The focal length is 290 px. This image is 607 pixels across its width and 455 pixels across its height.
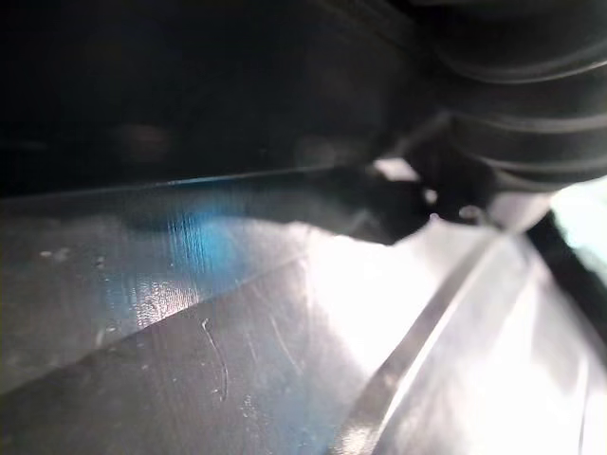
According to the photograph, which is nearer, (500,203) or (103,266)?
(103,266)

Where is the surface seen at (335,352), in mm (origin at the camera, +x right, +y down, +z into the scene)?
(6, 32, 78)

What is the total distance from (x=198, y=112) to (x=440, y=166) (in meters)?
0.090

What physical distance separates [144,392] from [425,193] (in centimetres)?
11.2

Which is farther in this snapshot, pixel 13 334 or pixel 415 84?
pixel 415 84

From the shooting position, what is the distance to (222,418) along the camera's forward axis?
0.206ft

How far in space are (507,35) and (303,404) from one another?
0.085 m

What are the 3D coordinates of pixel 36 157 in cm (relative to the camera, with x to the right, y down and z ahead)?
(-4.4, -1.2, 4.6)

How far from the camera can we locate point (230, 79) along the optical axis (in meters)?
0.063

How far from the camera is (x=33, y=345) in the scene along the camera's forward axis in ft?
0.142

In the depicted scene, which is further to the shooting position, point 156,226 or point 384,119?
point 384,119

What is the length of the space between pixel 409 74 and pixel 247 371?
76 mm

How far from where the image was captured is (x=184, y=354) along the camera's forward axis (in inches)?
2.25

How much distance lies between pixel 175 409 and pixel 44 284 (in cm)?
3.4

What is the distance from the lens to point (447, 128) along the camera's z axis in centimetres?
8.8

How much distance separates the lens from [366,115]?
3.41 inches

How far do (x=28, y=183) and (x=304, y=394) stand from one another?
70mm

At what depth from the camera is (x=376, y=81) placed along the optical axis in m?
0.072

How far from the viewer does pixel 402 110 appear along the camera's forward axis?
3.32 inches

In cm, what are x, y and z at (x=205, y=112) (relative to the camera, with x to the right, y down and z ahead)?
(-2.2, -2.6, 6.0)

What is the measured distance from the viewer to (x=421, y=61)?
61 mm
